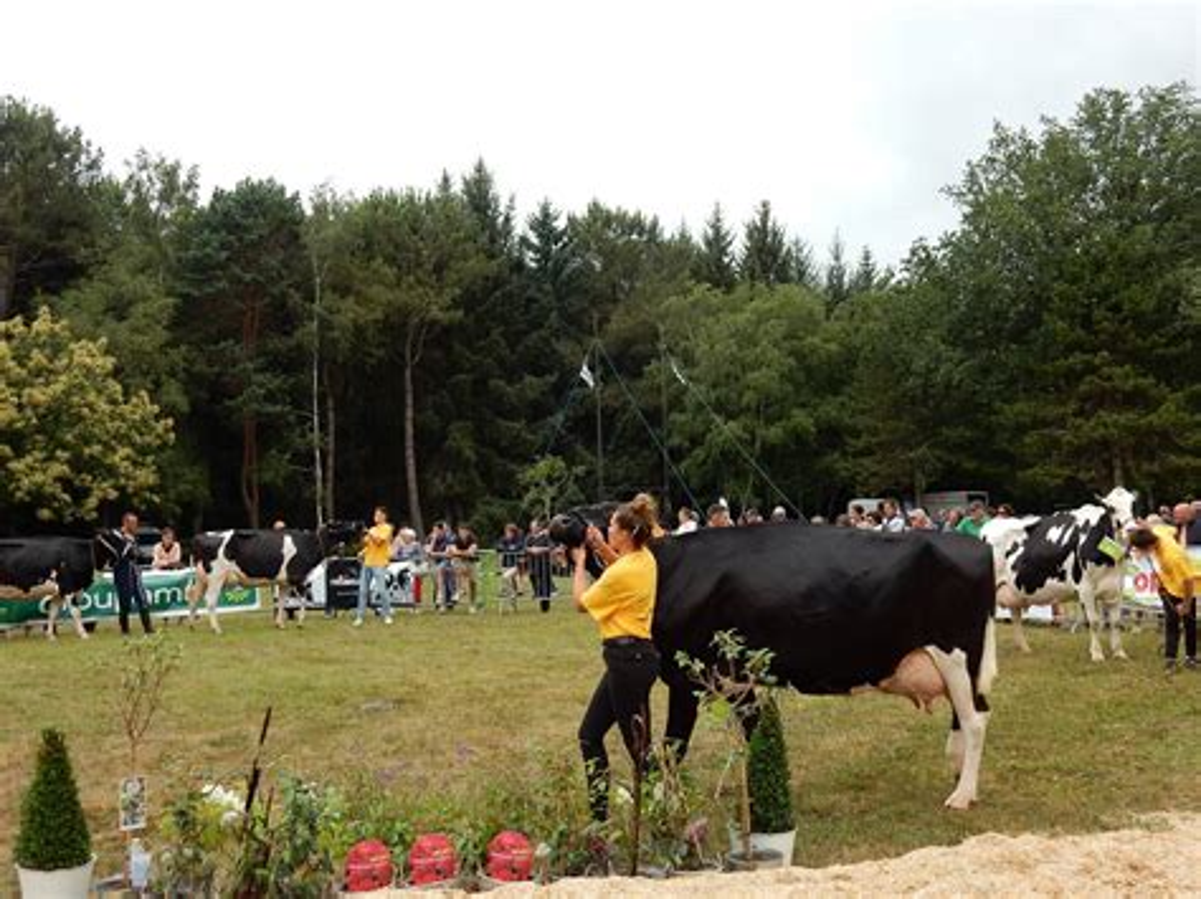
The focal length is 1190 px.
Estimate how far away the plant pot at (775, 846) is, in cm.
682.8
